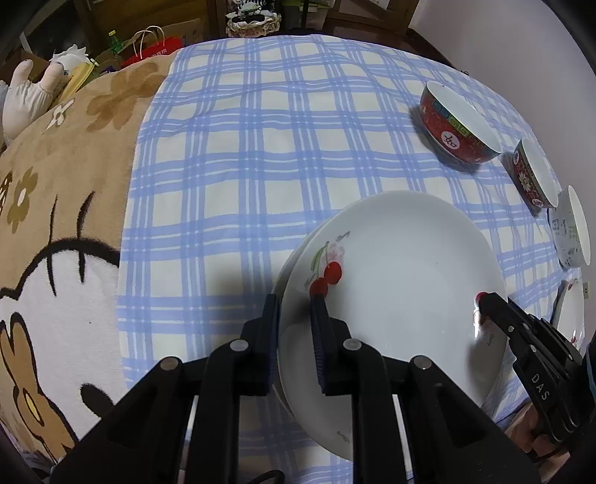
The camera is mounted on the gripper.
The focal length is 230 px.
Which object has the greater depth, the point at x=354, y=358 or the point at x=185, y=65?
the point at x=185, y=65

Please report the distance between the lens and the point at x=256, y=403. Report lengths in inches. No need to be exact.
5 inches

Depth estimate for the point at x=140, y=207, please. Report lengths in inches. No need to be exact.
6 inches

Depth estimate for the point at x=389, y=187, please. Report lengths in inches. No need to be exact.
7 inches

What's the depth to the point at x=323, y=92 in inches? No need to be exact.
8 inches

how far the point at x=379, y=159 from the point at x=140, y=207
Report lengths in inches. No need to be exact.
9 inches

Say the depth of the point at x=379, y=159. Report lengths in inches. No need to be exact.
8 inches

How far from the point at x=354, y=358 is the point at x=323, y=92 in inches? No need to be exact.
10 inches

